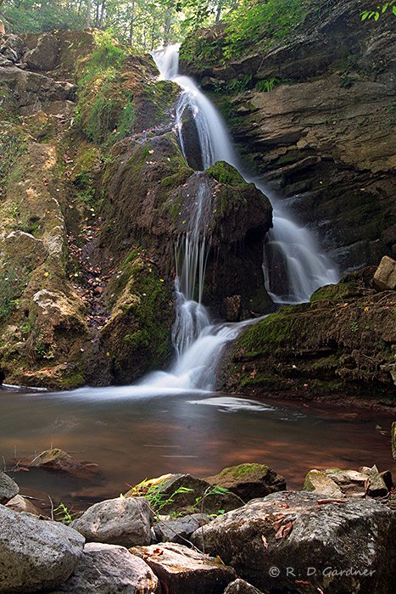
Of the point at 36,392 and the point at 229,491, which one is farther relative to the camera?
the point at 36,392

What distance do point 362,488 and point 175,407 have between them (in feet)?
12.9

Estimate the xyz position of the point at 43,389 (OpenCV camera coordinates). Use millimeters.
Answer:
(-2903, 1747, 8422)

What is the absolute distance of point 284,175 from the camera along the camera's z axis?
15.9 metres

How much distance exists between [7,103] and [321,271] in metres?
12.3

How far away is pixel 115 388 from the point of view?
8609 millimetres

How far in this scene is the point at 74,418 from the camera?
20.4ft

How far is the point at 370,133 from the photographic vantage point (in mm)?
14352

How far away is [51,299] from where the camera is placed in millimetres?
9453

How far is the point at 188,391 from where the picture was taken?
26.8 feet

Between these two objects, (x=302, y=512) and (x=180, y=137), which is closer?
(x=302, y=512)

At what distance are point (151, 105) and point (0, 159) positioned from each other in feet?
16.7

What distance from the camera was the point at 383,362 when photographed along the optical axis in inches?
266

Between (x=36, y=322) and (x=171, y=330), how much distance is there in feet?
9.15

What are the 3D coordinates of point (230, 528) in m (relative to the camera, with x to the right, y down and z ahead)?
(0.15, 1.06, 2.06)

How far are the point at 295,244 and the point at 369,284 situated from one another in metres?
5.10

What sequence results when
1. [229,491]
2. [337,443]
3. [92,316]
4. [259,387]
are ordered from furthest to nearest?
1. [92,316]
2. [259,387]
3. [337,443]
4. [229,491]

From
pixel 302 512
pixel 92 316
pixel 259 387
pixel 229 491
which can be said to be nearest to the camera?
pixel 302 512

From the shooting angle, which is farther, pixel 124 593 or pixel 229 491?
pixel 229 491

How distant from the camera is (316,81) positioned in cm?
1527

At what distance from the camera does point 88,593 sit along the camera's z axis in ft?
5.13

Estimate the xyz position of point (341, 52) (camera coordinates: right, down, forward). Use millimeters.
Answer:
(4692, -8009, 14656)

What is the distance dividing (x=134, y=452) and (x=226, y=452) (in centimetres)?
96
